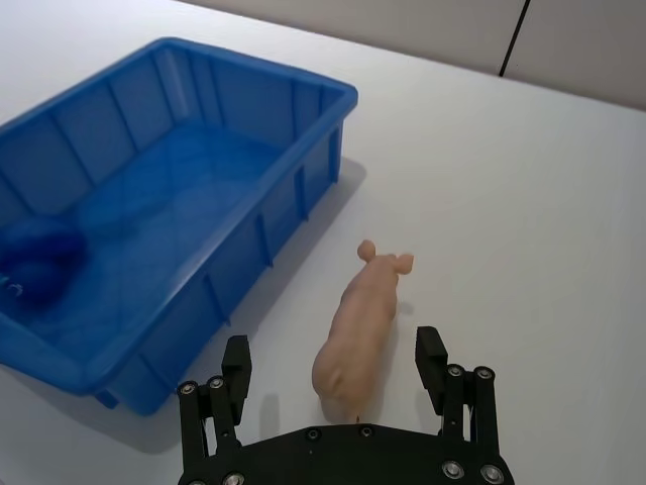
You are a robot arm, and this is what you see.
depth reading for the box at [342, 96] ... 26.6 centimetres.
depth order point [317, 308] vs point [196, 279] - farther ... Point [317, 308].
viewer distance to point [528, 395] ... 21.0 centimetres.
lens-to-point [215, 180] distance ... 31.5 centimetres.
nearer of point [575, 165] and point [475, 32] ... Point [575, 165].
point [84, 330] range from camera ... 23.1 centimetres.
